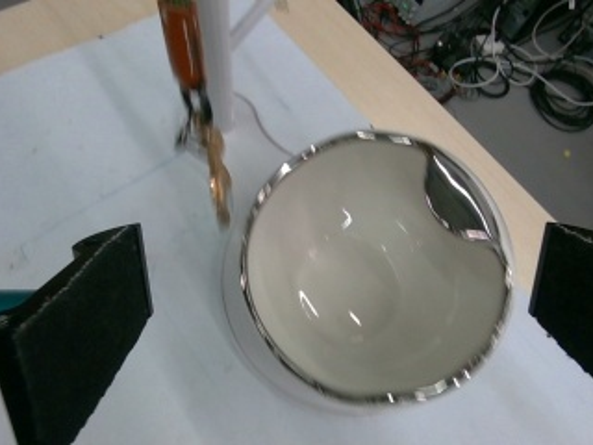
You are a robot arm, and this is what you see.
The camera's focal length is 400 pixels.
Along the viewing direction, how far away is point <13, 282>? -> 24.8 centimeters
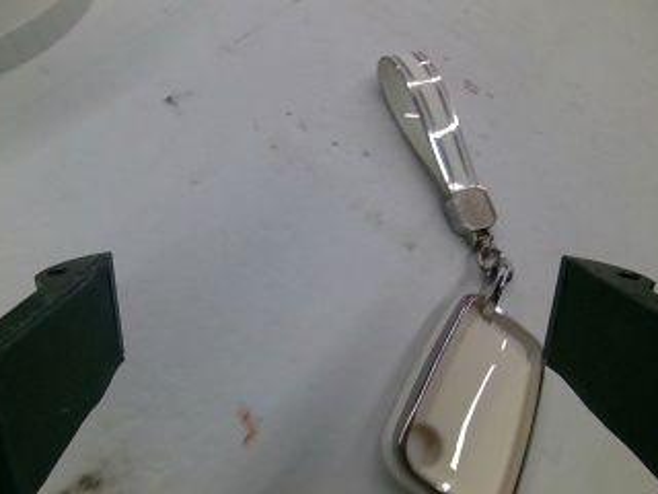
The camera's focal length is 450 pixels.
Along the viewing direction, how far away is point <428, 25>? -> 24.3 centimeters
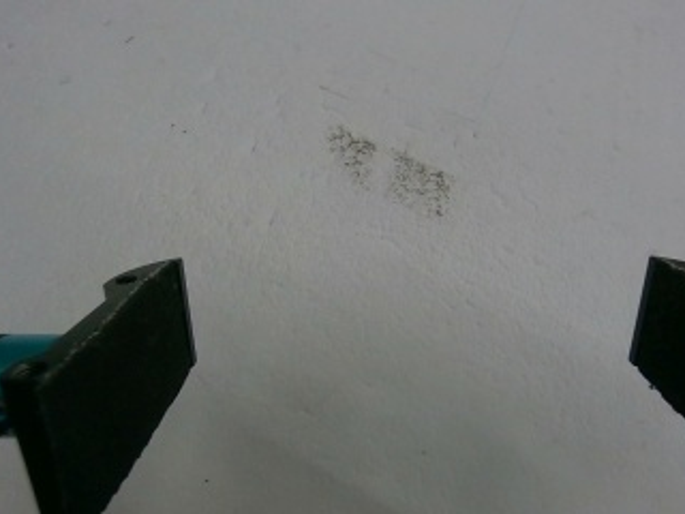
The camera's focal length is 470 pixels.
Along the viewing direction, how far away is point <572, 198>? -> 17.5 centimeters
